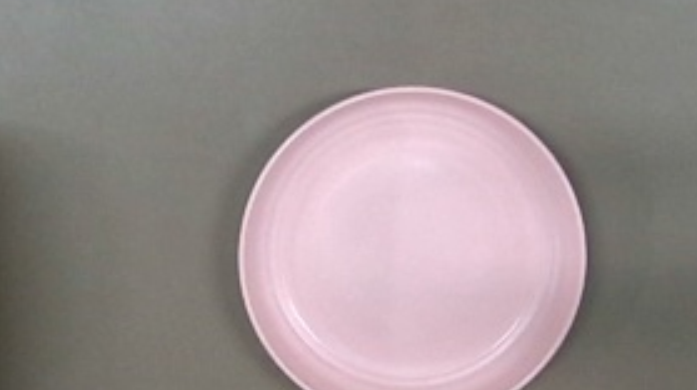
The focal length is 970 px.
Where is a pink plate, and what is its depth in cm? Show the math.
Position in the image: (410, 256)
Opposite edges: (241, 256), (585, 256)
Size in the image = 585 - 241 = 344 px
Real size ~ 20.1 cm
Distance = focal length * real size / size in the image = 970 * 20.1 / 344 = 56.7 cm
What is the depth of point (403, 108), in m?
0.560
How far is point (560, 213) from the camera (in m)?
0.563
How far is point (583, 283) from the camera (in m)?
0.561
